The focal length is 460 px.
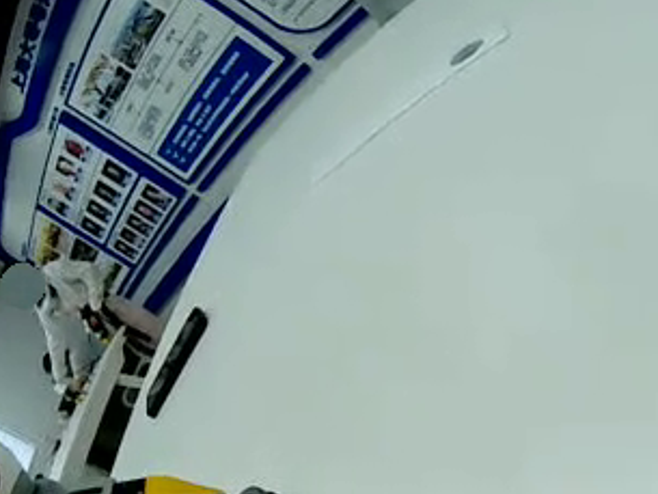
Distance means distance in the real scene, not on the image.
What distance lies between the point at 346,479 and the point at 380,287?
115 mm

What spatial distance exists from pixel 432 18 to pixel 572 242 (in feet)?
1.90

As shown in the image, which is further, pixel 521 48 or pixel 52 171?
pixel 52 171

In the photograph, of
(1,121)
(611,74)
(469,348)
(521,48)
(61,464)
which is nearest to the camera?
(469,348)

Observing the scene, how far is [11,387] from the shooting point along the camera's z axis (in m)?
3.42

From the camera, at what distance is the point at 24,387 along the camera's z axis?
3499mm

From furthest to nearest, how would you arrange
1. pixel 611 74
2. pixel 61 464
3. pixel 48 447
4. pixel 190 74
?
pixel 48 447, pixel 190 74, pixel 61 464, pixel 611 74

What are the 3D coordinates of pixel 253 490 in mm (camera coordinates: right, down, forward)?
(-41, 123, 208)

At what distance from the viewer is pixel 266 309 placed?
41.1 centimetres

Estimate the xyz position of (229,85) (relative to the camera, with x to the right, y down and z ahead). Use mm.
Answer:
(-549, -914, 2392)

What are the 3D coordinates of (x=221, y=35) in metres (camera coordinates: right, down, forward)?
(-0.565, -1.127, 2.171)

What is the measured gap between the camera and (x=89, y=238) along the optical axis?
11.411 feet

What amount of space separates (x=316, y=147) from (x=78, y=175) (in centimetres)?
300.7

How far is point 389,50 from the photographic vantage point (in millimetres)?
694

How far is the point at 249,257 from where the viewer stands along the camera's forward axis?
0.58 metres

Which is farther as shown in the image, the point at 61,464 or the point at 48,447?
the point at 48,447

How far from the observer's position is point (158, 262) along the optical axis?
355.9 cm

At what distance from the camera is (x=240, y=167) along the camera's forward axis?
2811mm

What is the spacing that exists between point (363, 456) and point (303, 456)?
2.05 inches

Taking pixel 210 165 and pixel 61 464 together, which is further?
pixel 210 165

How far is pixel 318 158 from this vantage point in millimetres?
592

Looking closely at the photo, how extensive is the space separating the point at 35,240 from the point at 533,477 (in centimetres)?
446.5

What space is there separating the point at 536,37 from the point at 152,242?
11.389ft
